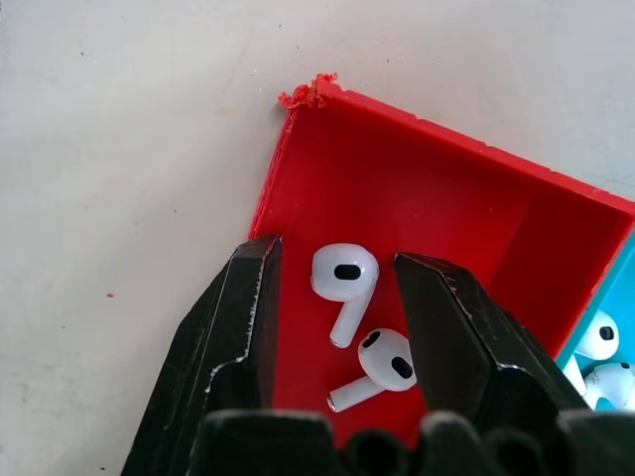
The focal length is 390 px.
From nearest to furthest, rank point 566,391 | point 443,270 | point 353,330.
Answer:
1. point 566,391
2. point 443,270
3. point 353,330

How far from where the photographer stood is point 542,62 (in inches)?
3.90

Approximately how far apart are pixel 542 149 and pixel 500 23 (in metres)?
0.034

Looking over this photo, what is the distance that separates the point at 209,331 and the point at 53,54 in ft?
0.250

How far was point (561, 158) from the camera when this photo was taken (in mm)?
106

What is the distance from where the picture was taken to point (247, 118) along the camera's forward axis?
0.096 m

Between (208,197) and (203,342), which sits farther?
(208,197)

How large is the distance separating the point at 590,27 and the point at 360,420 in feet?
0.414

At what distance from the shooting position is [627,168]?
109 millimetres

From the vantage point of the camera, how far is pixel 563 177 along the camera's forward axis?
0.072 metres

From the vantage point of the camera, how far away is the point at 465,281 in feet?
0.268

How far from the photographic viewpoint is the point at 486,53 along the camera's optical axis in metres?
0.097

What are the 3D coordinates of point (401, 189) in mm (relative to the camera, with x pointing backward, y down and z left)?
(-100, -12, -23)

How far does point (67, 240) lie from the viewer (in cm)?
10.1

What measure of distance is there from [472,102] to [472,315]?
0.191 feet

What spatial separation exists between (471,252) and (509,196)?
1.8cm

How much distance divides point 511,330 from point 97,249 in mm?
99

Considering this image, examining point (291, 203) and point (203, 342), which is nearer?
point (203, 342)

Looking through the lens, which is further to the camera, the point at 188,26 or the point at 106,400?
the point at 106,400

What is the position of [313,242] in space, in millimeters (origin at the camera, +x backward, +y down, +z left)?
(-103, 2, 0)

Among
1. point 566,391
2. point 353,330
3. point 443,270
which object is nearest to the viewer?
point 566,391

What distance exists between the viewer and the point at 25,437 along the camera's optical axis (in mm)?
118

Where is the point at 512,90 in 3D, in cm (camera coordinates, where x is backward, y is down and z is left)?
(-10.0, -3.8, -5.2)
